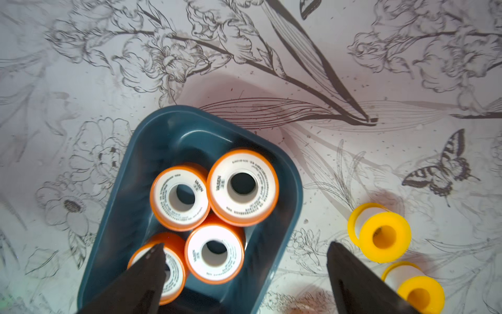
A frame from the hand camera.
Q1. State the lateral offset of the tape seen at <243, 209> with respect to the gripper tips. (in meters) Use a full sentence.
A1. The sideways correction needed to align the end effector with the tape seen at <243, 209> is 0.005 m left.

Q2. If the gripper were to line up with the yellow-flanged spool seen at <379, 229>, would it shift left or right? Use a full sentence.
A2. Relative to my fingers, the yellow-flanged spool seen at <379, 229> is on my right.

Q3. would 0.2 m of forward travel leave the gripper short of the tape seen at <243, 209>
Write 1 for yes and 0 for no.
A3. 0

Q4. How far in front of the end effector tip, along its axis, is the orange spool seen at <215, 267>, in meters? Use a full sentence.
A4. For the fingertips to be even with the orange spool seen at <215, 267>, the arm must advance 0.056 m.

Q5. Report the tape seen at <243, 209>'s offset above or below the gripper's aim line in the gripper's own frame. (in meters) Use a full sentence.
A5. The up/down offset of the tape seen at <243, 209> from the tool axis, in the gripper frame, is 0.039 m down.

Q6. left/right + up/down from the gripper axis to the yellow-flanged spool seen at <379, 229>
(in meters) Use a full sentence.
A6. Aligning the claw with the yellow-flanged spool seen at <379, 229> in gripper coordinates takes 0.156 m right and 0.080 m down.

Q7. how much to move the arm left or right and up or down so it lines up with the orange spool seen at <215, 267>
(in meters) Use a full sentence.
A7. In the wrist camera view, aligning the jaws with the orange spool seen at <215, 267> takes a move of 0.035 m left and 0.098 m down.

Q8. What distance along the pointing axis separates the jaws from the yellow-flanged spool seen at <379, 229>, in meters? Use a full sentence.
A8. The fingertips would draw even with the yellow-flanged spool seen at <379, 229> after a forward move of 0.089 m.

